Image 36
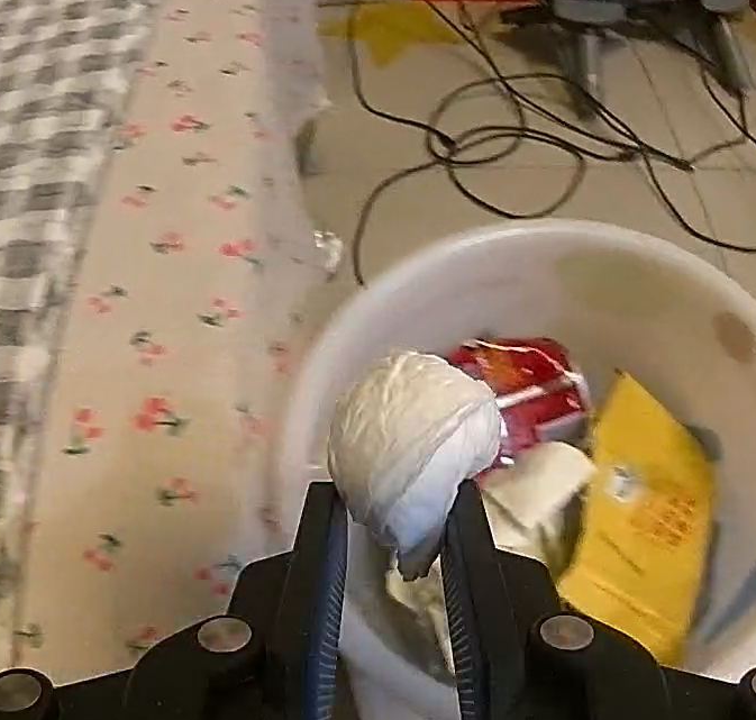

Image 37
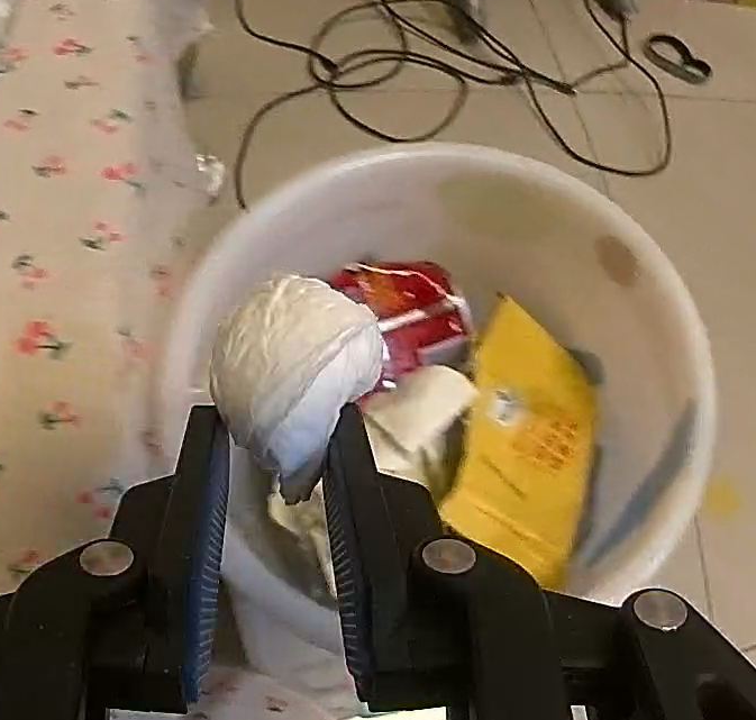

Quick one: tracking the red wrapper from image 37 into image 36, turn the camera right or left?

Right

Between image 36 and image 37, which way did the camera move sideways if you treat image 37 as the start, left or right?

Left

